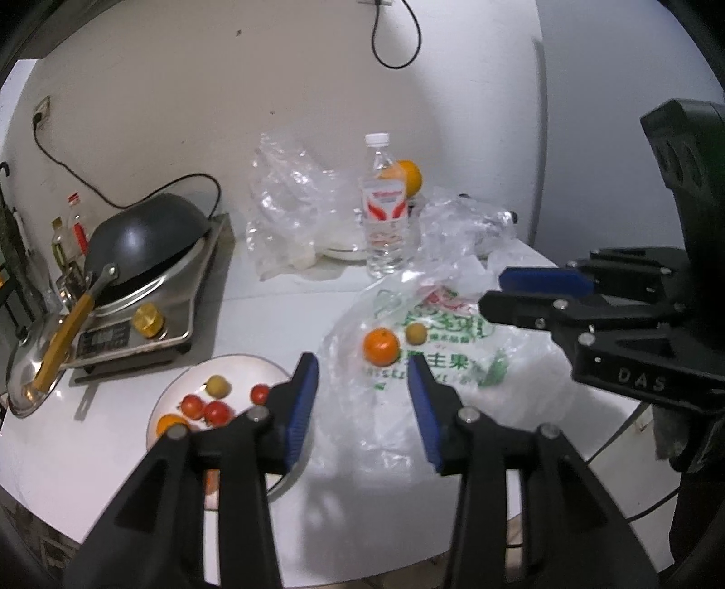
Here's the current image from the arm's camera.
<question>Depth to the spot at pixel (306, 80), please. I need it in cm. Round it. Number only.</question>
<answer>50</answer>
<question>Is the spot at pixel (422, 200) nearer the camera than the spot at pixel (546, 383), or is it the reverse?</question>
<answer>spot at pixel (546, 383)</answer>
<question>Need depth of the spot at pixel (361, 137) from the camera. I need it in cm. Round it. Number only.</question>
<answer>61</answer>
<question>how much further is the spot at pixel (389, 381) than the spot at pixel (336, 445) from the cam
I need it in cm. Round it. Number only.</question>
<answer>7</answer>
